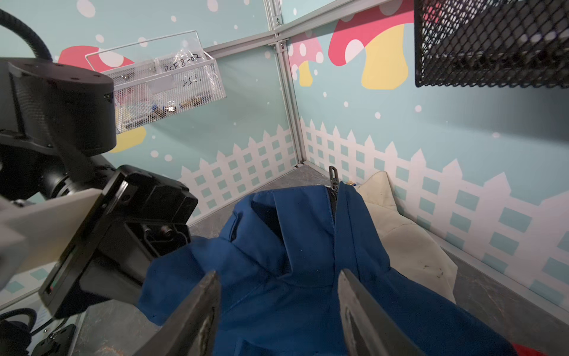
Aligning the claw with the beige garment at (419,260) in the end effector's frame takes 9.1 in to the right and 7.1 in down.
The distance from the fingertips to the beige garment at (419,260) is 13.4 in.
